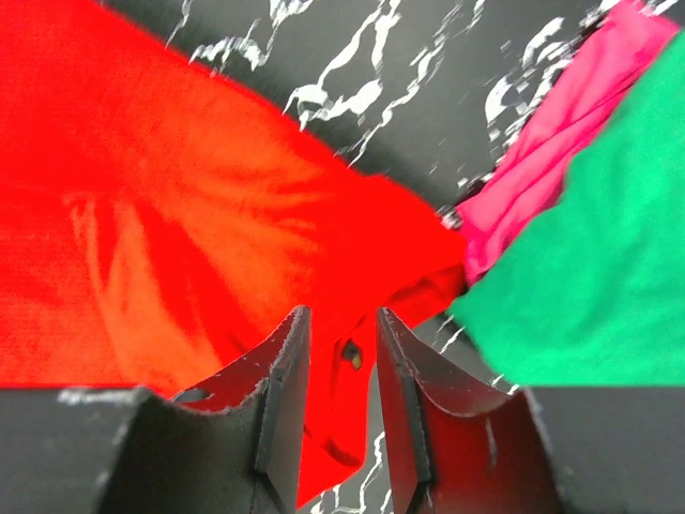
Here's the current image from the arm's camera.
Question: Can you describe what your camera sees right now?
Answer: Several pieces of brightly coloured fabric lie on a dark surface with white veining. A large red one fills much of the left and centre, with pink and green ones at the right. My two dark gripper fingers reach in from the bottom, on either side of part of the red fabric.

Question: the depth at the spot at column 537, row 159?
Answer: 26.9 cm

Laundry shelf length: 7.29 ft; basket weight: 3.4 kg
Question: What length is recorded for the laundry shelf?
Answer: The laundry shelf is recorded as 7.29 ft long.

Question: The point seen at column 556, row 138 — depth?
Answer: 26.8 cm

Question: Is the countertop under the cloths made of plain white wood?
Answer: No, the surface is dark with white marble-like veins.

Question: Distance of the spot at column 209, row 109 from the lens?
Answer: 25.0 cm

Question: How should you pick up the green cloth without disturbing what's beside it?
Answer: Pinch a single fold of it away from the pink fabric and lift slowly so the other pieces don't get dragged along.

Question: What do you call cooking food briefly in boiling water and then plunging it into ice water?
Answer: Blanching

